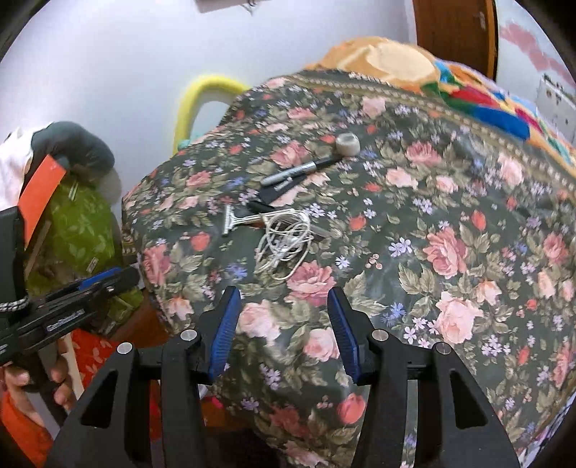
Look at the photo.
How much farther from the viewer is the spot at 133,334 than the spot at 399,282? Roughly is fine. Answer: 22 inches
Quick one: depth of the spot at 271,375? Roughly is fine. Answer: 7 inches
In terms of depth, which comes first from the camera: the spot at 406,302 or the spot at 252,256? Answer: the spot at 406,302
What distance separates the spot at 319,82 from the camera? Roughly is fine. Answer: 17 inches
Quick sanity check: the spot at 193,354 more than 5 inches out from the camera? Reply YES or NO. Answer: NO
What distance is there between the spot at 193,354 and the spot at 271,375? Roughly is fine. Answer: 6 inches
